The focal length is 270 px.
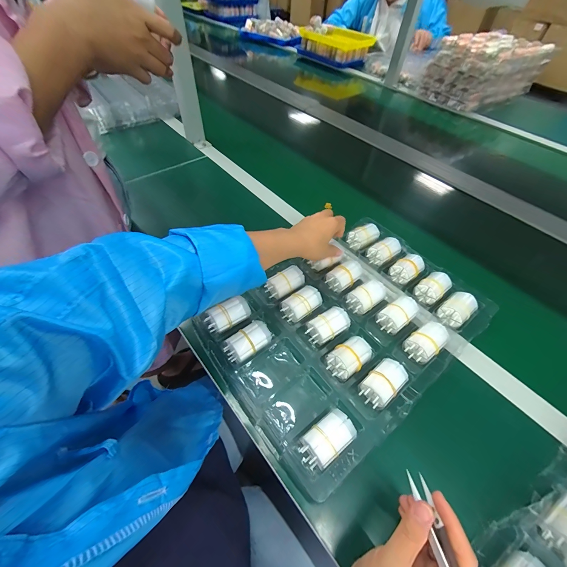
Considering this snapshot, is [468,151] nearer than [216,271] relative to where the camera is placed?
No

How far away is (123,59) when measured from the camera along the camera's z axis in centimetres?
32.1

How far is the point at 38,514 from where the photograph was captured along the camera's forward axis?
0.458 ft

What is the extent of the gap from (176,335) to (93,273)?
1.330 ft

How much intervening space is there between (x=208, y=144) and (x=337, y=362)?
2.077 ft

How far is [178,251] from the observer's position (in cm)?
23.5

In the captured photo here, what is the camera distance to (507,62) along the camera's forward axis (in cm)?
85.3

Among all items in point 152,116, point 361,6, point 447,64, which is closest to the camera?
point 152,116

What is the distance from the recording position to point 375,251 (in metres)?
0.481

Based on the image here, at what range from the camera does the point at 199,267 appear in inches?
9.73

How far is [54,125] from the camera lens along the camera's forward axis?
27.8 centimetres

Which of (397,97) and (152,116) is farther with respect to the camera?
(397,97)

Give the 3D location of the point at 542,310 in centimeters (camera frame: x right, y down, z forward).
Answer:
(109.9, 11.3, 116.0)

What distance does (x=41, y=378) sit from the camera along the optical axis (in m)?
0.158

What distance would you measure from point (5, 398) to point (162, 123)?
2.574 ft

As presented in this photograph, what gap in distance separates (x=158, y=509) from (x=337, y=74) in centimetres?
150.5

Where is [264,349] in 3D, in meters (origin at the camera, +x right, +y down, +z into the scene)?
(-0.027, 0.091, 0.376)

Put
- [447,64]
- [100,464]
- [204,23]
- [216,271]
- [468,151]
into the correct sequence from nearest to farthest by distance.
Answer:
[100,464] → [216,271] → [447,64] → [468,151] → [204,23]

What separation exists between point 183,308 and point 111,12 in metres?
0.302

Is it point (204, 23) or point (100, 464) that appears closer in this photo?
point (100, 464)

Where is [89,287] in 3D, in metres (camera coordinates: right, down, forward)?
(-0.131, 0.003, 0.185)

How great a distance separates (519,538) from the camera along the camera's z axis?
26.1cm

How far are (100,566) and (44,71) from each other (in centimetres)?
36.6
